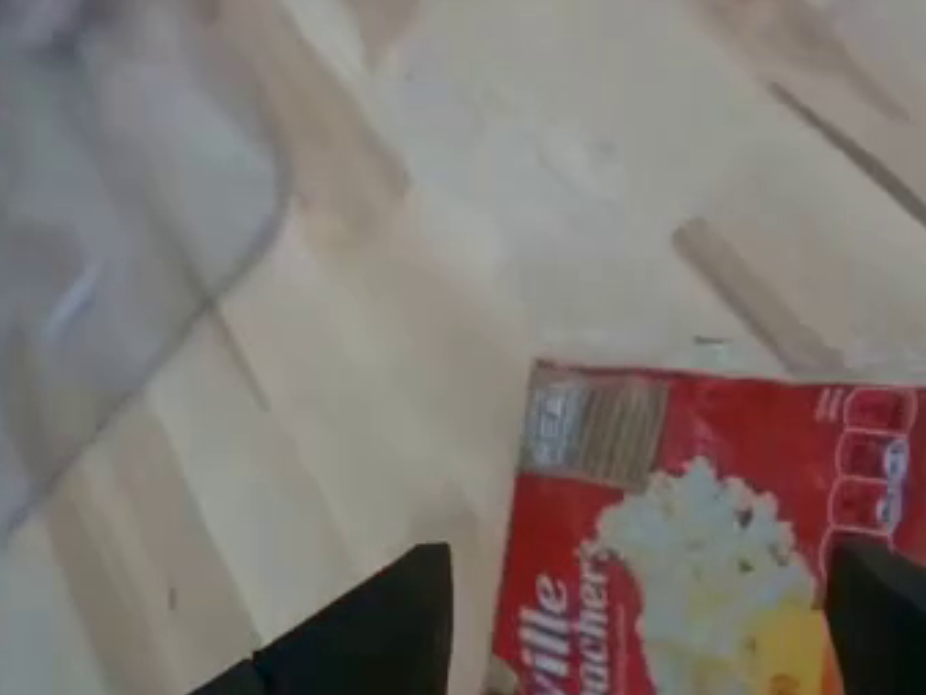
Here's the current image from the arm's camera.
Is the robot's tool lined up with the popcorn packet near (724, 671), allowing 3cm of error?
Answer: nope
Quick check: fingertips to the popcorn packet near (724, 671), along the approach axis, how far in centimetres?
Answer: 6.4cm
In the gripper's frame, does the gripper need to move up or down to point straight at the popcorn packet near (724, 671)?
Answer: down
